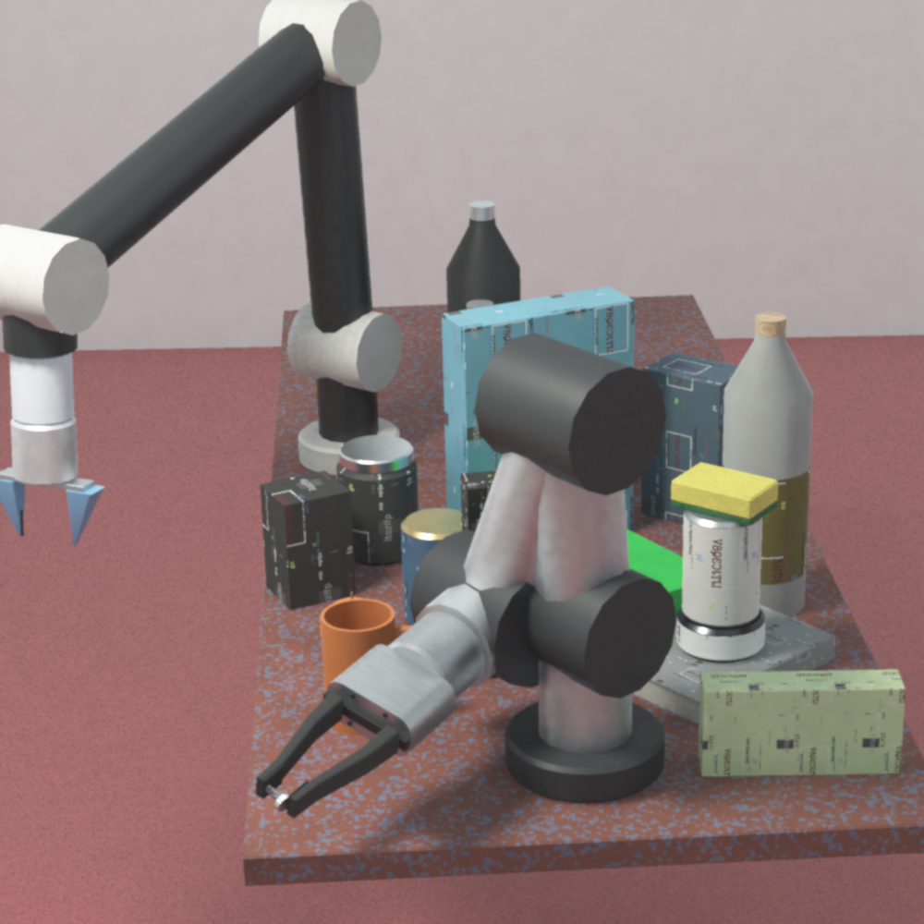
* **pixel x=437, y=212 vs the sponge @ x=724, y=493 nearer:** The sponge @ x=724, y=493.
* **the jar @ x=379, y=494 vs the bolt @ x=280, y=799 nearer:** The bolt.
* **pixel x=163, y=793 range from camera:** 3.21m.
